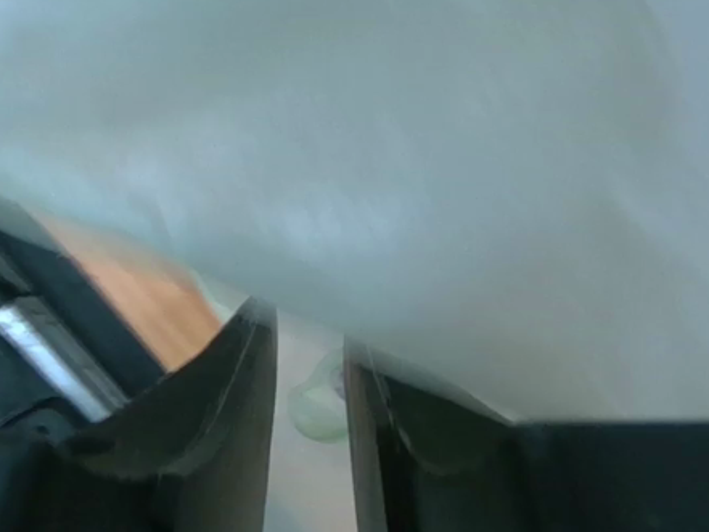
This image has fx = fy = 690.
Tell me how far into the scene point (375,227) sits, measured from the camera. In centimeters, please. 23.0
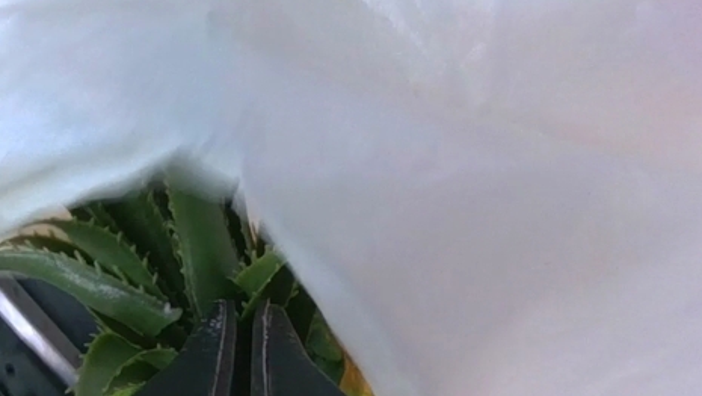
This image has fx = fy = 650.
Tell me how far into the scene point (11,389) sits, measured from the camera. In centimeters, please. 36.1
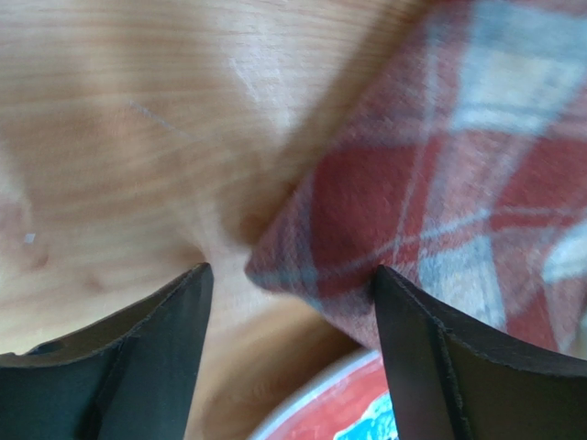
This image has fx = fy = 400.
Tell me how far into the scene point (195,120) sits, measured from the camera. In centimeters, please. 12.1
